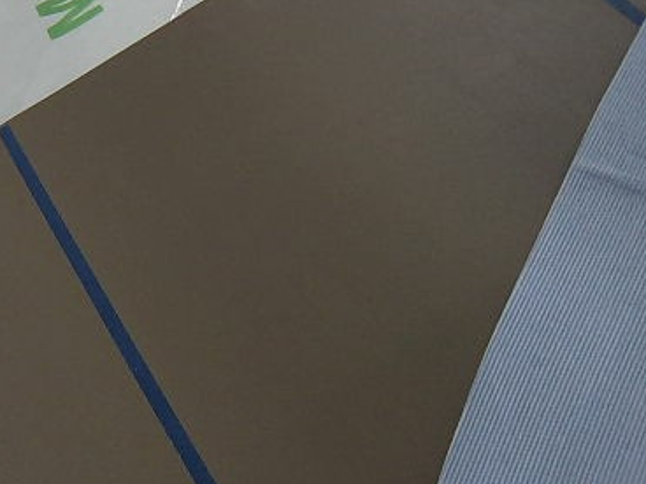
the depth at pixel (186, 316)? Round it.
20 in
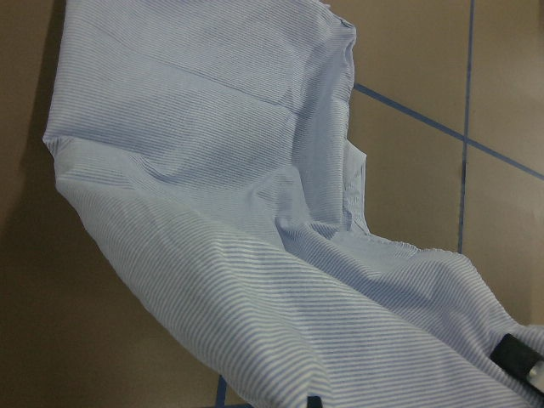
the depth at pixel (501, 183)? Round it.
28 in
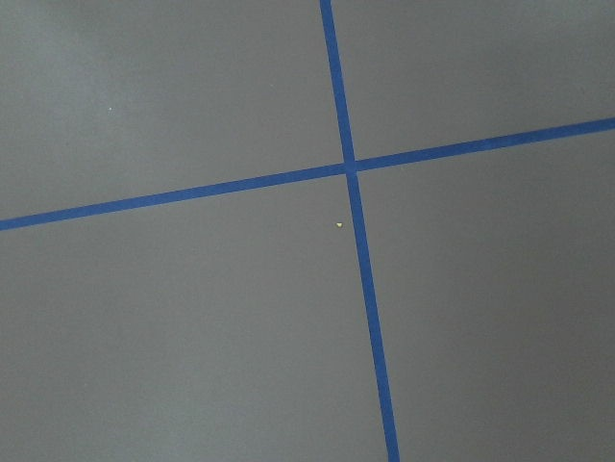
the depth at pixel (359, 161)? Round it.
16 in
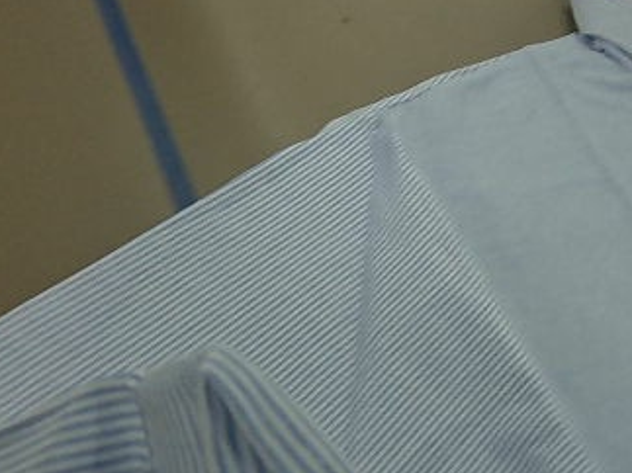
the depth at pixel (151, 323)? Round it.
13 in
